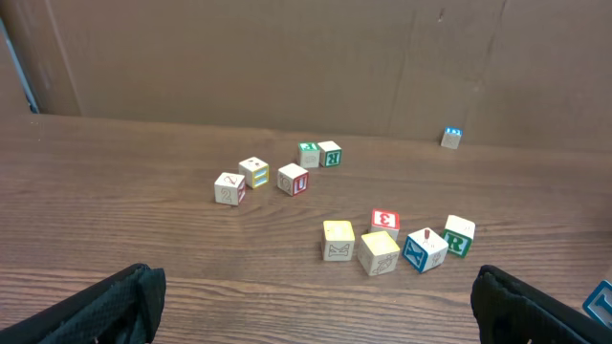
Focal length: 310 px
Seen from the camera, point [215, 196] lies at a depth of 39.6 cm.
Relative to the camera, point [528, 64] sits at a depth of 55.2 cm.
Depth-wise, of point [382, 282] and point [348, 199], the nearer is point [382, 282].
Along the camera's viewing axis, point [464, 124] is 61.1 cm out.
